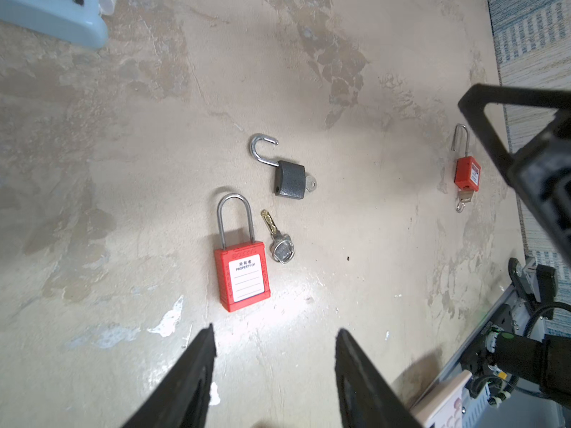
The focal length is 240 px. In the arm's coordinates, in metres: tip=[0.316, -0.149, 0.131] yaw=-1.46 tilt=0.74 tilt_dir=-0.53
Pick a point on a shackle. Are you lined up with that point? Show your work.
Shackle: at (232, 195)
Spot straight below the gripper: (203, 288)
Offset right in the picture ~ 0.022 m
Offset up in the picture ~ 0.072 m
Picture right, in the arm's axes = (cos(yaw), sin(yaw)) = (cos(-1.46), sin(-1.46)) = (0.111, -0.994)
Picture up, in the arm's axes = (-sin(yaw), cos(yaw)) = (0.994, 0.111)
Move = offset right * picture right + offset up * picture up = 0.022 * (0.111, -0.994) + 0.072 * (0.994, 0.111) = (0.074, -0.014) m
Target = tip + move = (0.316, -0.149) + (0.074, -0.014) = (0.390, -0.163) m
Length of the move = sqrt(0.074**2 + (-0.014)**2) = 0.075 m
Lined up (within 0.02 m)? 0.075 >= 0.02, so no
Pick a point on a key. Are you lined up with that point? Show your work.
Key: at (282, 244)
Spot straight below the gripper: (203, 288)
Offset right in the picture ~ 0.074 m
Offset up in the picture ~ 0.031 m
Picture right, in the arm's axes = (cos(yaw), sin(yaw)) = (cos(-1.46), sin(-1.46)) = (0.111, -0.994)
Picture up, in the arm's axes = (-sin(yaw), cos(yaw)) = (0.994, 0.111)
Move = offset right * picture right + offset up * picture up = 0.074 * (0.111, -0.994) + 0.031 * (0.994, 0.111) = (0.039, -0.070) m
Target = tip + move = (0.316, -0.149) + (0.039, -0.070) = (0.355, -0.219) m
Length of the move = sqrt(0.039**2 + (-0.070)**2) = 0.080 m
Lined up (within 0.02 m)? 0.080 >= 0.02, so no
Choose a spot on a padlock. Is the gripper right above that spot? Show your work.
Padlock: at (239, 260)
Spot straight below the gripper: (203, 288)
Offset right in the picture ~ 0.023 m
Offset up in the picture ~ 0.021 m
Picture right, in the arm's axes = (cos(yaw), sin(yaw)) = (cos(-1.46), sin(-1.46)) = (0.111, -0.994)
Picture up, in the arm's axes = (-sin(yaw), cos(yaw)) = (0.994, 0.111)
Move = offset right * picture right + offset up * picture up = 0.023 * (0.111, -0.994) + 0.021 * (0.994, 0.111) = (0.023, -0.021) m
Target = tip + move = (0.316, -0.149) + (0.023, -0.021) = (0.339, -0.170) m
Length of the move = sqrt(0.023**2 + (-0.021)**2) = 0.031 m
Lined up (within 0.02 m)? 0.031 >= 0.02, so no
